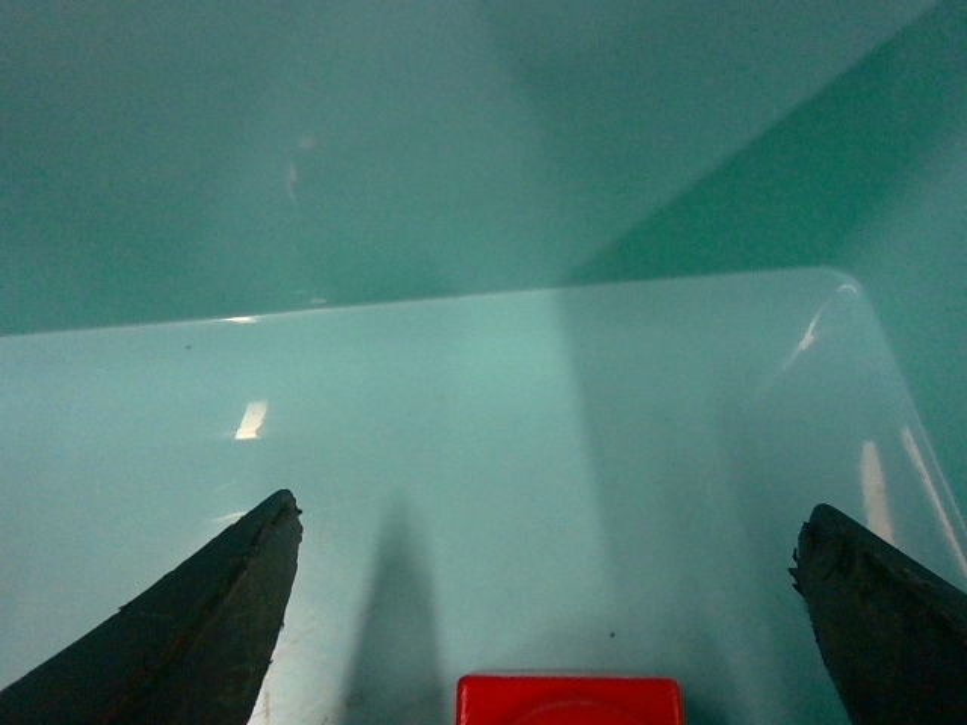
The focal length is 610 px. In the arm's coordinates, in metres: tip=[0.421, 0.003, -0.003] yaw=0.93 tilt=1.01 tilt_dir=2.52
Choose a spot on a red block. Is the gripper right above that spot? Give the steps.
Red block: at (488, 698)
Where the gripper would land: (540, 544)
Offset right in the image ≈ -0.009 m
Offset up in the image ≈ -0.027 m
Image right, in the arm's axes = (cos(yaw), sin(yaw)) = (cos(0.93), sin(0.93)) = (0.598, 0.802)
Image up, in the arm's axes = (-sin(yaw), cos(yaw)) = (-0.802, 0.598)
Move = offset right * image right + offset up * image up = -0.009 * (0.598, 0.802) + (-0.027) * (-0.802, 0.598) = (0.016, -0.023) m
Goal = tip + move = (0.421, 0.003) + (0.016, -0.023) = (0.437, -0.020) m
Length of the move = sqrt(0.016^2 + (-0.023)^2) = 0.028 m
Lined up (within 0.02 m)? 0.028 >= 0.02, so no
